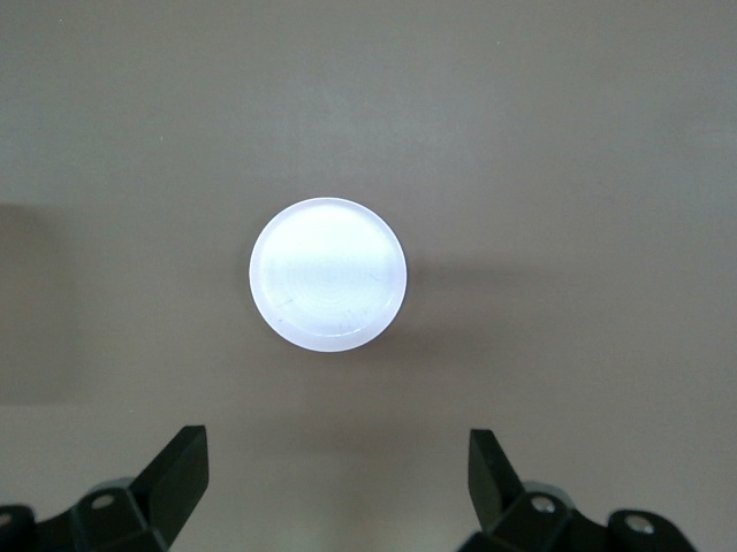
Is the white plate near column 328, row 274 less than 190 mm from where the fingers end? Yes or no? No.
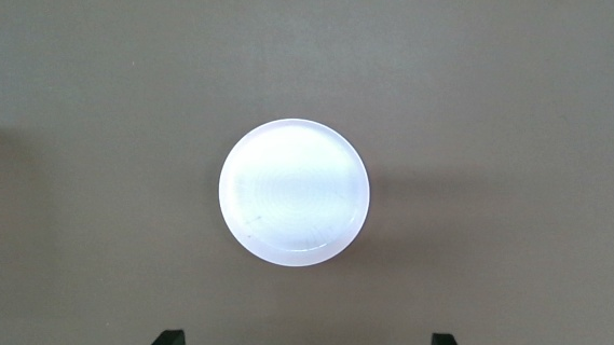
Is the white plate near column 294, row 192 less than 200 mm from where the fingers end? Yes or no? No.
